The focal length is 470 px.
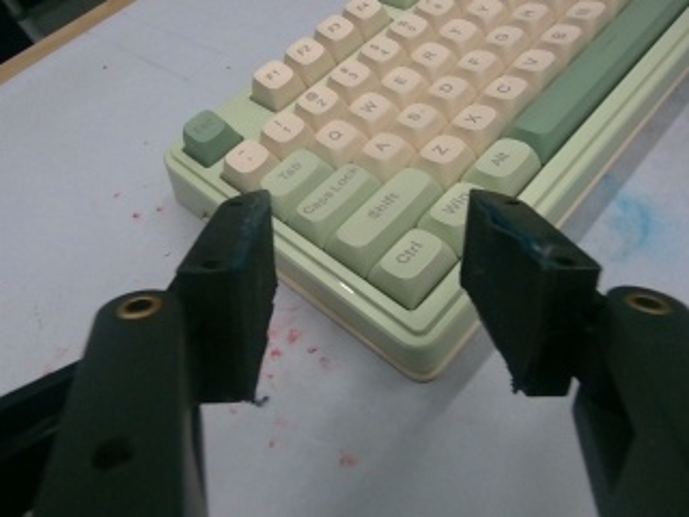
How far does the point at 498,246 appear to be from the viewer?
0.093 m

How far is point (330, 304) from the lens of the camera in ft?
0.506

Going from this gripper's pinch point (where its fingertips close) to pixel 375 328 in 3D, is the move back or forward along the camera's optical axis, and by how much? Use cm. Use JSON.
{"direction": "forward", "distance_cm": 3.1}

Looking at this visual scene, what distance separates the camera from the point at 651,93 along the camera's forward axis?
0.172 m

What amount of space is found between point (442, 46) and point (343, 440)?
0.157 metres

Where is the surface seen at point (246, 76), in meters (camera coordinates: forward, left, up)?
(0.275, 0.058, 0.107)

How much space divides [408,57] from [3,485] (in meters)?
0.192

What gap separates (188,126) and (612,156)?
0.162 meters

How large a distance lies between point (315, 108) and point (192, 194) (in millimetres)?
62

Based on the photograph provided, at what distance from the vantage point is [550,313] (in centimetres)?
7.8

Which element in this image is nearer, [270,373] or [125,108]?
[270,373]

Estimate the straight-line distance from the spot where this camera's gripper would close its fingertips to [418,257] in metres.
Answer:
0.035

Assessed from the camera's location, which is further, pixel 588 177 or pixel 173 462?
pixel 588 177

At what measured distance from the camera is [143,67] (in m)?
0.312

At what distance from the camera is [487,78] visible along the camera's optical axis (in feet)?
0.592

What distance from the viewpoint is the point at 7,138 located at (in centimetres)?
29.6

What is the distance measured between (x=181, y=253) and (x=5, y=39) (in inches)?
62.41

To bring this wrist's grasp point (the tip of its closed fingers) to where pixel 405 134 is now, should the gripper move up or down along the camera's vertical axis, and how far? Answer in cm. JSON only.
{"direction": "up", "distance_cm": 4.0}

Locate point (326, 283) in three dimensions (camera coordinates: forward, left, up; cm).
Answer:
(14.7, 0.6, -0.8)

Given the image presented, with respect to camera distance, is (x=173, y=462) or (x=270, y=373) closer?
(x=173, y=462)

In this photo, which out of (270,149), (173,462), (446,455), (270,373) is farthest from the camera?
(270,149)

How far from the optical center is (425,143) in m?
0.168

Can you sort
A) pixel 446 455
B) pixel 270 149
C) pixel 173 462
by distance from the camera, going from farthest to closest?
pixel 270 149
pixel 446 455
pixel 173 462

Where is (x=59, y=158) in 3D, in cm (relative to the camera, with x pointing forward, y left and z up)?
(26.9, 16.5, 5.8)

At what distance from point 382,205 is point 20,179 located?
22.8cm

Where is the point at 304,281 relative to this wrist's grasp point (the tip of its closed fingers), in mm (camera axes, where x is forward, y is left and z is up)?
(52, 18, -12)

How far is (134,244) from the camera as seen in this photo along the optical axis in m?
0.211
